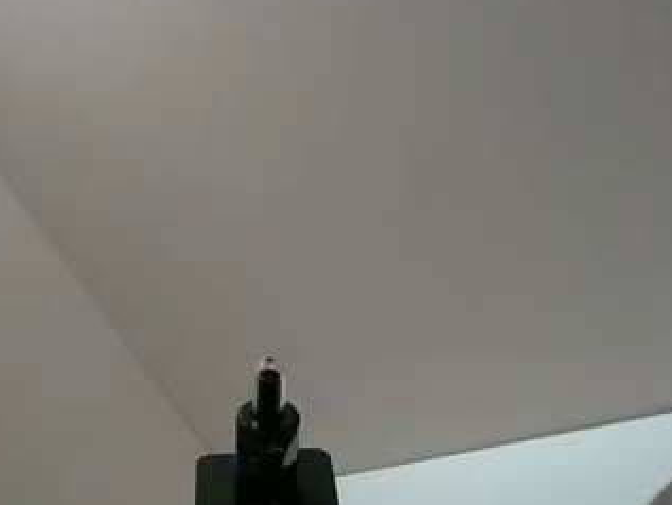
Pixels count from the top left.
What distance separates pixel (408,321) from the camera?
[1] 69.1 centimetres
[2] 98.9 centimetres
1
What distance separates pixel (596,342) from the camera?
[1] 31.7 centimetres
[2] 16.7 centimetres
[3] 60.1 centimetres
3
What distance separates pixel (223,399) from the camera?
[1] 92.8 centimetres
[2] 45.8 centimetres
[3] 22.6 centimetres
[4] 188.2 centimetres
1
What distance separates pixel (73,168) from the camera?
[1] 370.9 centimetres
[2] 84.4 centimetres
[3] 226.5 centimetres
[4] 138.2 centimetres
2
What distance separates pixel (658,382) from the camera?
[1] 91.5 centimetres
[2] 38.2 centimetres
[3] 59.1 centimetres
3
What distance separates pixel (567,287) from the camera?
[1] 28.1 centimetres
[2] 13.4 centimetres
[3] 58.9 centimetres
3
